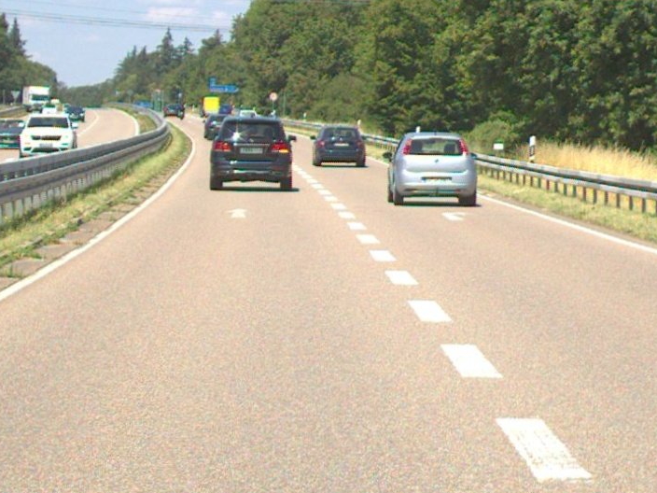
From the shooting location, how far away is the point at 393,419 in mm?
16787

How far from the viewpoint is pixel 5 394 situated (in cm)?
1810

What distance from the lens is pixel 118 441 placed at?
1556 centimetres

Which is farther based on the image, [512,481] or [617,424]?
[617,424]

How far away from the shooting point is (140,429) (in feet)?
52.8

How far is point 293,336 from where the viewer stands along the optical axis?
23415 mm

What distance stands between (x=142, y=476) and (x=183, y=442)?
160 centimetres

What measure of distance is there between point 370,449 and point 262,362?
18.8 feet

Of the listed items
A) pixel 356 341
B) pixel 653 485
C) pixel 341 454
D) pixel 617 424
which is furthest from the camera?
pixel 356 341

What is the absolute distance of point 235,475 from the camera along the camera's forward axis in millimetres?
14080

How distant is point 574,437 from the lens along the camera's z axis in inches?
624

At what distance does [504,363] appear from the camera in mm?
20893

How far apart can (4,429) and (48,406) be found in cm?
142

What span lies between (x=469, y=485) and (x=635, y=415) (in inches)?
145

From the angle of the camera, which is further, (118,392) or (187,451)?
(118,392)

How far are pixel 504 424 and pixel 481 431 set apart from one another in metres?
0.29

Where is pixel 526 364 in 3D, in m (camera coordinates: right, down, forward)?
(1.30, 0.77, 20.94)

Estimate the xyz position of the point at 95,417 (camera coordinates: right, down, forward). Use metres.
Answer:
(-1.22, 0.89, 16.79)

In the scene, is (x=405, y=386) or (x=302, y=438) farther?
(x=405, y=386)

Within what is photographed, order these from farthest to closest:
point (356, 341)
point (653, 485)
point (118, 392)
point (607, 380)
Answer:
point (356, 341)
point (607, 380)
point (118, 392)
point (653, 485)

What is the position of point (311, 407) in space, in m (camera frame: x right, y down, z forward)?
(-0.09, 0.88, 17.52)

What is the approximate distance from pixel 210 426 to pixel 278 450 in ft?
3.67

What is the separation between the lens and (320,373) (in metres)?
20.0
